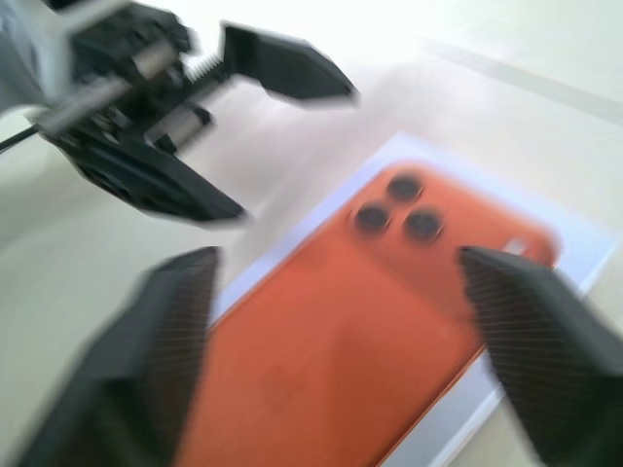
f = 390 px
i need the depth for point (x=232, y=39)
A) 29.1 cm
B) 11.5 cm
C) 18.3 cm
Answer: C
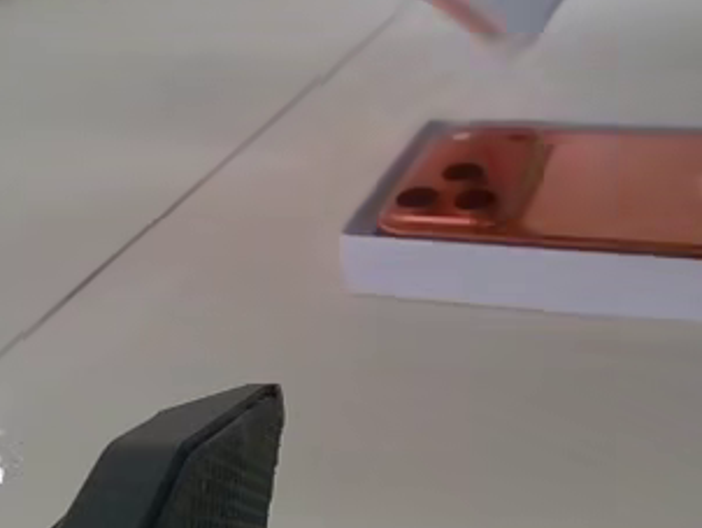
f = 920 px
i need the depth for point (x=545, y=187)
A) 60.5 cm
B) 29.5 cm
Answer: B
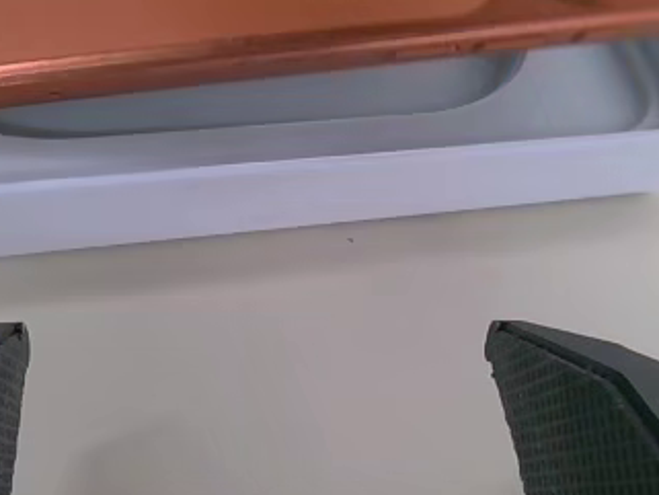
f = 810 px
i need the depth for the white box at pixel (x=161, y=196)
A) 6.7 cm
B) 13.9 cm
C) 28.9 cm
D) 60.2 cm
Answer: B
